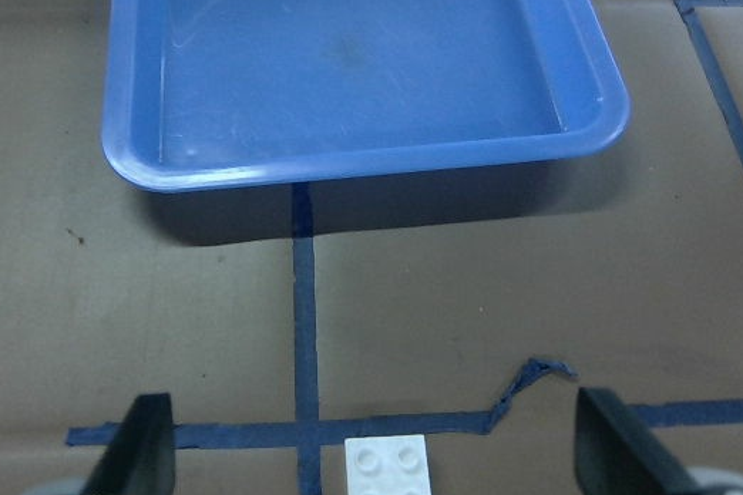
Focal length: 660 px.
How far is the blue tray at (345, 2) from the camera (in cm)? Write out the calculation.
True size: about 26.6 cm
Edges: (113, 9), (592, 9)
Size in pixels = 592 - 113 = 479 px
Depth = focal length * true size / size in pixels = 660 * 26.6 / 479 = 36.7 cm
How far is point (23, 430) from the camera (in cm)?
27.9
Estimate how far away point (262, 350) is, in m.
0.297
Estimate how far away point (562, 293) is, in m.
0.310
